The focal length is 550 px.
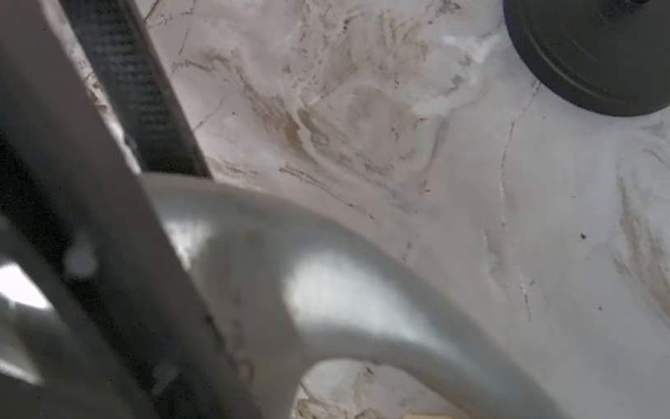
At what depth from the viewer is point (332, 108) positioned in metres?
0.319

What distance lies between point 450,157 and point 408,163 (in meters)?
0.023

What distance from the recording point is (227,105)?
0.985 ft

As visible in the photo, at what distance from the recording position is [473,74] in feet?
1.155

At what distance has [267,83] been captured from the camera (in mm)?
311

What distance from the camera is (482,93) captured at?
350 mm

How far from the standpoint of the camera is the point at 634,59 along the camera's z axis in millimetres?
365

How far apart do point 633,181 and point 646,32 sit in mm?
77

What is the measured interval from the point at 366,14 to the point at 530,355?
0.627ft

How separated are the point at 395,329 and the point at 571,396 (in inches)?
10.29

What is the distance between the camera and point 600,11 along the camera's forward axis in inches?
14.40

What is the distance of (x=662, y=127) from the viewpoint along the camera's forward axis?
37.8 centimetres

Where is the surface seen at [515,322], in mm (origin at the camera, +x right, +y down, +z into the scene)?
(84, 54, 315)

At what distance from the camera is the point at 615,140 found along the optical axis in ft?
1.202

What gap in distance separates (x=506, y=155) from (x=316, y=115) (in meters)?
0.105

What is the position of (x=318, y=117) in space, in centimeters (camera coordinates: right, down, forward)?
(-1.2, -4.6, 31.5)

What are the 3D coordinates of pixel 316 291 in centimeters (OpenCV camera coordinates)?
(-0.3, 1.1, 7.9)
